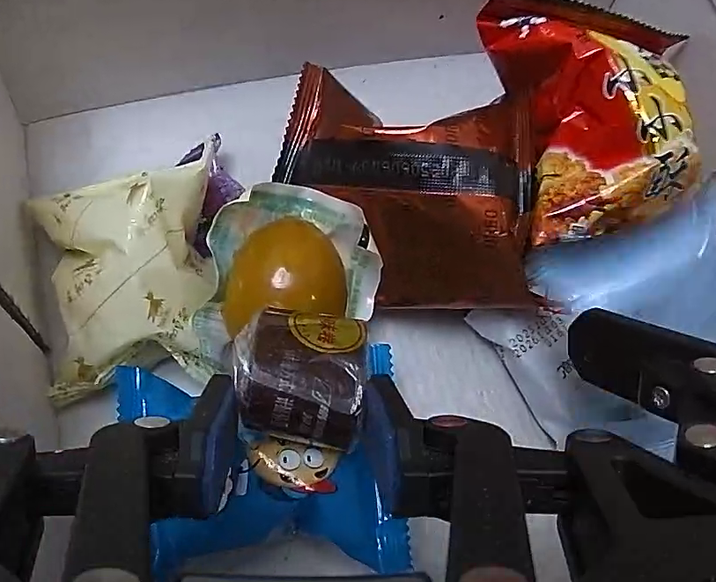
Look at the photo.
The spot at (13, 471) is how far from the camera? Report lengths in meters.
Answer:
0.081 m
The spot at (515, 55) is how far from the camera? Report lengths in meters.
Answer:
0.204 m
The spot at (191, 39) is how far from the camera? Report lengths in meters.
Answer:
0.227 m
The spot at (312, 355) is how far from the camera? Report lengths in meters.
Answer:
0.147 m
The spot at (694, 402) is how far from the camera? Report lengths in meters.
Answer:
0.112 m
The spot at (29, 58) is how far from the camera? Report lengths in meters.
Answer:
0.204 m
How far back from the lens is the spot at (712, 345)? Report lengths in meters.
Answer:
0.122 m
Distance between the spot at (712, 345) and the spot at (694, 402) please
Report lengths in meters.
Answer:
0.017 m
